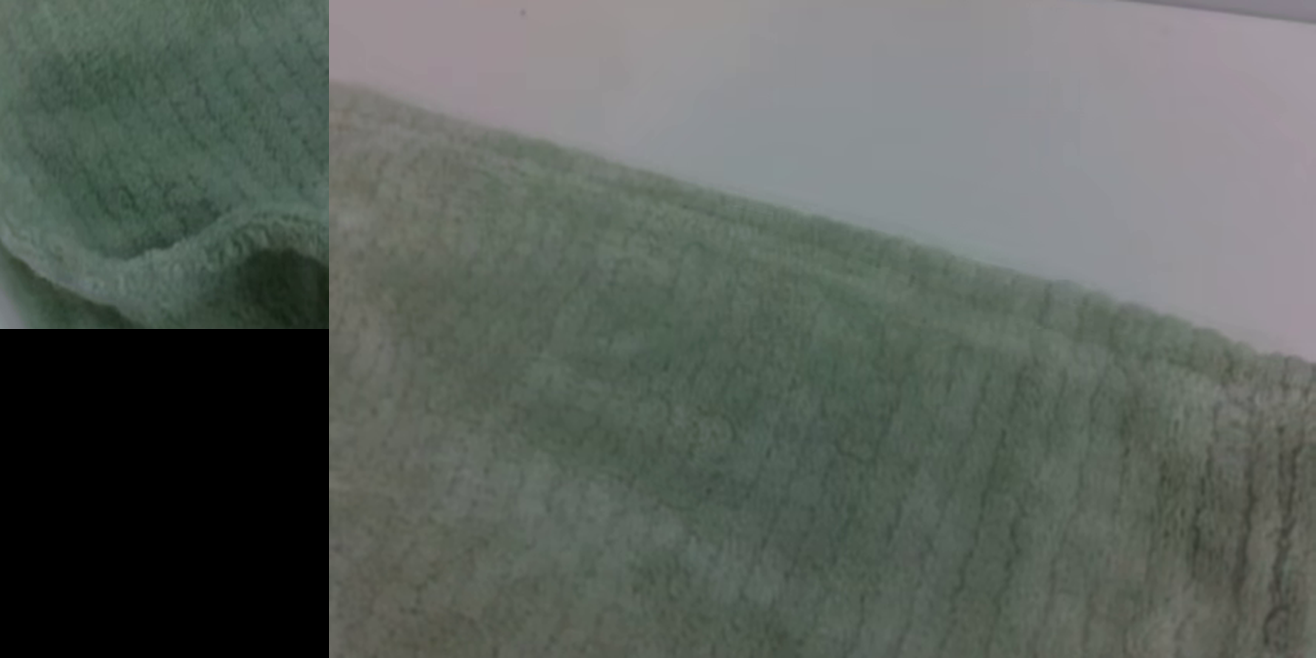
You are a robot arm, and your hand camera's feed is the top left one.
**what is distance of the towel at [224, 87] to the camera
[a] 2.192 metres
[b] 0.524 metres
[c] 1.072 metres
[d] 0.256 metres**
d

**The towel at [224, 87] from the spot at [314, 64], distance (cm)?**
2.8 centimetres

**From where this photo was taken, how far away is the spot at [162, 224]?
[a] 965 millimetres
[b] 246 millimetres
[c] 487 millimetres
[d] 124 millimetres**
b

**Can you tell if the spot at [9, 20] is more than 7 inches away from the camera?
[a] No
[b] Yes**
b

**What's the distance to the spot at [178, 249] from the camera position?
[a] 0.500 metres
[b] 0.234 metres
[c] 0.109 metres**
b

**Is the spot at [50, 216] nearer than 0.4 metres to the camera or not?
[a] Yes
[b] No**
a

